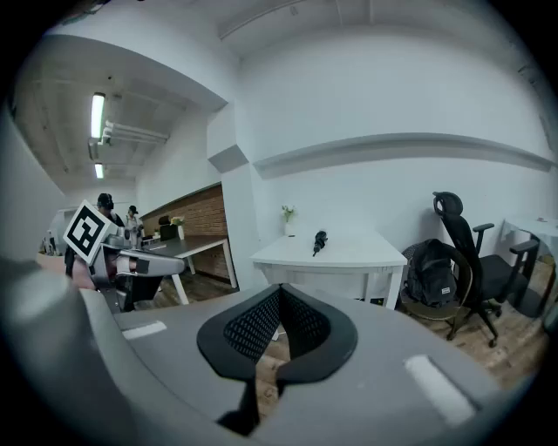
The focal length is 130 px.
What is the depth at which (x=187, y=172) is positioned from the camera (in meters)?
1.721

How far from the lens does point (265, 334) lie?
78mm

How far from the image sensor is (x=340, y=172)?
3.232 feet

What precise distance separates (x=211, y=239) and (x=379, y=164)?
190.2 cm

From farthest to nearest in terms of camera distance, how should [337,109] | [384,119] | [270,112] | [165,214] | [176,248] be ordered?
[165,214] > [176,248] > [270,112] > [337,109] > [384,119]

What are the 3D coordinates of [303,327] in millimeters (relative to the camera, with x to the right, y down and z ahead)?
(16, 73, 74)

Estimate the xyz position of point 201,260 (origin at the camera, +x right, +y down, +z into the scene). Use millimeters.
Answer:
(-1378, 707, 2061)

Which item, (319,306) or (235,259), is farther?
(235,259)

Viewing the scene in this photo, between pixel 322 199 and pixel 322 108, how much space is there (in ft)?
2.441

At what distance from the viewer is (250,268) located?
1279mm

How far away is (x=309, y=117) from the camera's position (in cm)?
87.2

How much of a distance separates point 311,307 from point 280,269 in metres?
0.657

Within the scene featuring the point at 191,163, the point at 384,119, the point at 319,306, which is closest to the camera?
the point at 319,306

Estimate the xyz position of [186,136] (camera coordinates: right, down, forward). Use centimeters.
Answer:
(-158.2, -142.0, 170.7)

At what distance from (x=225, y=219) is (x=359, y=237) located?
1.514m

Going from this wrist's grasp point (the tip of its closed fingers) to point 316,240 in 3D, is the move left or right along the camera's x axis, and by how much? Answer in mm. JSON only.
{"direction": "right", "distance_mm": 221}

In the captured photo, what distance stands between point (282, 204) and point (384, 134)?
1015 millimetres

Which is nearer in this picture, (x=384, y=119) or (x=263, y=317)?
(x=263, y=317)

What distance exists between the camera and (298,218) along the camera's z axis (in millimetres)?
1190

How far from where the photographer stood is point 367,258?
52.1 centimetres

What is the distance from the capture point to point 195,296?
1.516 m

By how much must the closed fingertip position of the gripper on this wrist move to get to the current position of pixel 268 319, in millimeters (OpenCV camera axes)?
(-2, 20, -23)

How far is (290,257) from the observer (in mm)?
683

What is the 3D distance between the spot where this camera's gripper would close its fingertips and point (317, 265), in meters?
0.532

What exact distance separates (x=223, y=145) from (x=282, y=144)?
21.04 inches

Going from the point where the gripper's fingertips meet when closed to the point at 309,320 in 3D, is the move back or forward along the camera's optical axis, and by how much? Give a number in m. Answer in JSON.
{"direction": "back", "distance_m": 0.036}

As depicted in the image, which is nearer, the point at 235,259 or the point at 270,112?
the point at 270,112
